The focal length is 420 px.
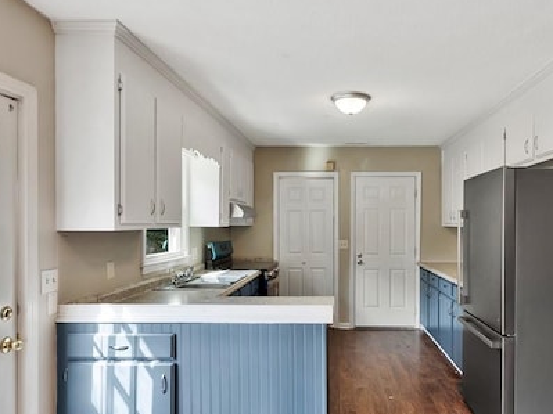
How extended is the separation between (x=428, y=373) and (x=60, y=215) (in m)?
3.19

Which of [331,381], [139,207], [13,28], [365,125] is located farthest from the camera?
[365,125]

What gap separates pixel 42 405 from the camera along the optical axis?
208cm

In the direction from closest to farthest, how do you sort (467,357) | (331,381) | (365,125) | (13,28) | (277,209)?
(13,28), (467,357), (331,381), (365,125), (277,209)

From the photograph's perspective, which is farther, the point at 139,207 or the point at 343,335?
the point at 343,335

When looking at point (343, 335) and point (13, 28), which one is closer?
point (13, 28)

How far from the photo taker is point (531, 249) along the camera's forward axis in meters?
2.27

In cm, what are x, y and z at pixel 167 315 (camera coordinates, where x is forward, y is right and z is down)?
(211, -53, 54)

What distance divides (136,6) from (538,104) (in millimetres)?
2462

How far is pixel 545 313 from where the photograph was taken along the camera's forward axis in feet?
7.37

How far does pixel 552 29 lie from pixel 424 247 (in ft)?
11.4

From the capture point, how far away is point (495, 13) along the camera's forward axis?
189cm

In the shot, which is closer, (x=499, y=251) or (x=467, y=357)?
(x=499, y=251)

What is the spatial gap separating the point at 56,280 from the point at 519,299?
2.50 m

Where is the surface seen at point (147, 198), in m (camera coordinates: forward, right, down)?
(2.50, -0.72, -0.04)

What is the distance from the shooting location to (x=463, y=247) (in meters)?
2.94

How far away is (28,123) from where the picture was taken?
81.1 inches

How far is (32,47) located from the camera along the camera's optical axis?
83.3 inches

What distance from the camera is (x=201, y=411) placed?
6.79ft

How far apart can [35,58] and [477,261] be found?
2715 mm

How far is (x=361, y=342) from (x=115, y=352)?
125 inches

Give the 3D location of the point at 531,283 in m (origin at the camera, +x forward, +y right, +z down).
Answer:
(2.26, 1.49, 0.44)

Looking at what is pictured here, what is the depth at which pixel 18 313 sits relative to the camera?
6.59 ft
